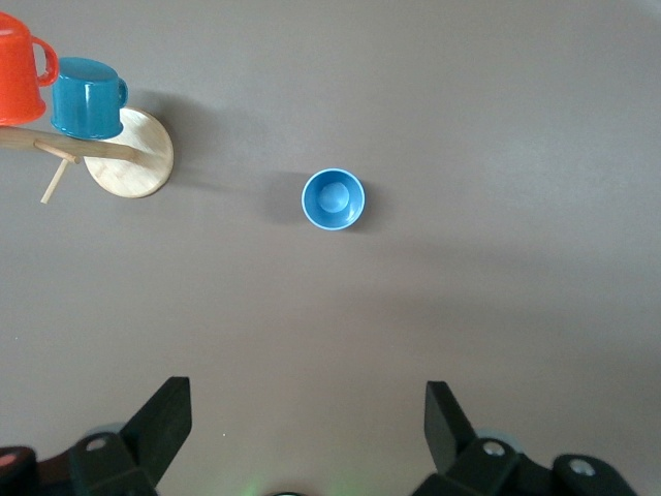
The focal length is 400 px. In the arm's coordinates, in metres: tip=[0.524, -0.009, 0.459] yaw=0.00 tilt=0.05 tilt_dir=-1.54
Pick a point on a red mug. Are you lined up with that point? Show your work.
Red mug: at (22, 103)
Where the gripper would land: (326, 253)
Error right in the image ≈ -0.251 m
Error up in the image ≈ 0.168 m
Image right, in the arm's axes = (cos(yaw), sin(yaw)) = (cos(0.00), sin(0.00)) = (1.000, 0.000)
Image up, in the arm's axes = (-sin(yaw), cos(yaw)) = (0.000, 1.000)
Move = error right × image right + error up × image up = -0.251 × (1.000, 0.000) + 0.168 × (0.000, 1.000) = (-0.251, 0.168) m
Target = tip + move = (0.524, -0.009) + (-0.251, 0.168) = (0.273, 0.159) m
Distance to move = √((-0.251)² + 0.168²) = 0.302 m
Lined up (within 0.02 m)? 0.302 ≥ 0.02, so no
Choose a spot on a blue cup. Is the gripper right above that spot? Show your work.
Blue cup: at (90, 93)
Where the gripper would land: (326, 253)
Error right in the image ≈ -0.254 m
Error up in the image ≈ 0.203 m
Image right, in the arm's axes = (cos(yaw), sin(yaw)) = (cos(0.00), sin(0.00)) = (1.000, 0.000)
Image up, in the arm's axes = (-sin(yaw), cos(yaw)) = (0.000, 1.000)
Move = error right × image right + error up × image up = -0.254 × (1.000, 0.000) + 0.203 × (0.000, 1.000) = (-0.254, 0.203) m
Target = tip + move = (0.524, -0.009) + (-0.254, 0.203) = (0.270, 0.194) m
Distance to move = √((-0.254)² + 0.203²) = 0.325 m
Lined up (within 0.02 m)? 0.325 ≥ 0.02, so no
